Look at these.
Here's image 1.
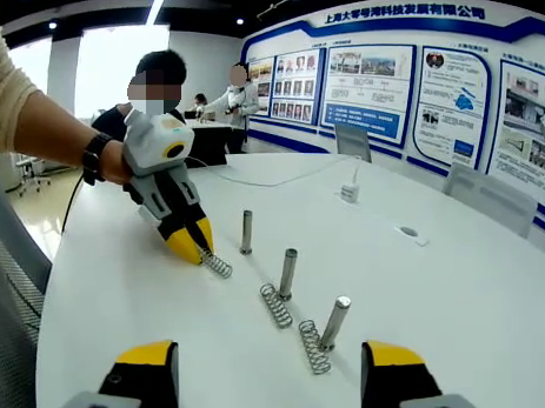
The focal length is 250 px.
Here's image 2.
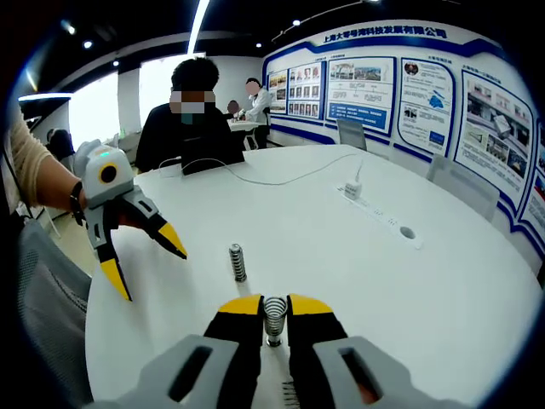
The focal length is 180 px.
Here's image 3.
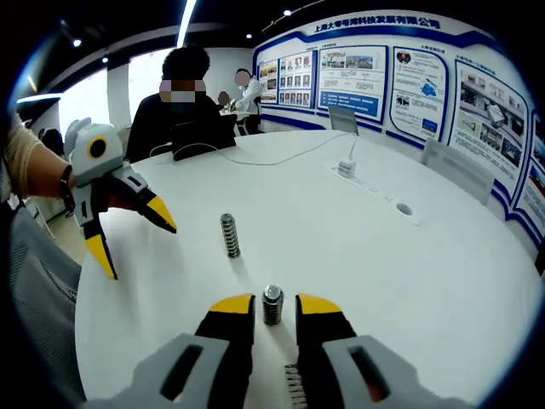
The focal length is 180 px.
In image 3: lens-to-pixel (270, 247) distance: 0.22 m
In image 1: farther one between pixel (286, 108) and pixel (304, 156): pixel (286, 108)
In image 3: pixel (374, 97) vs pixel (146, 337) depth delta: 1.47 m
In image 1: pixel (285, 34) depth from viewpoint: 3.13 m
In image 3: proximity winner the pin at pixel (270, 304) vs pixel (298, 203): the pin at pixel (270, 304)
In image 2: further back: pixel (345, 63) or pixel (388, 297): pixel (345, 63)
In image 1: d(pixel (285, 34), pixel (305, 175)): 3.46 m
